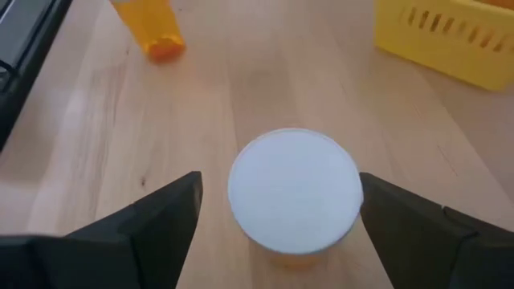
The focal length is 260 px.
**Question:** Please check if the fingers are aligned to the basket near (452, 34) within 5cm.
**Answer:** no

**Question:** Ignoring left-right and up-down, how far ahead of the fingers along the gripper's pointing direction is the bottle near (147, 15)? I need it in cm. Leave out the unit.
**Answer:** 12.8

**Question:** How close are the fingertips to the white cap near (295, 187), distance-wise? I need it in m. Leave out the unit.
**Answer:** 0.018

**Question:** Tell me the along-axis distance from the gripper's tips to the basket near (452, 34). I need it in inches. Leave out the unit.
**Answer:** 2.9

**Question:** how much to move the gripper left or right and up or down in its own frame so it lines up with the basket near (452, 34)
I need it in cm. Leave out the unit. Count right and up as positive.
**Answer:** 10.9, 6.3

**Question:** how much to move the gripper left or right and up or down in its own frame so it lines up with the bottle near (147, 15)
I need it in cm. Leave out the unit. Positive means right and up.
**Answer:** -9.5, 7.8

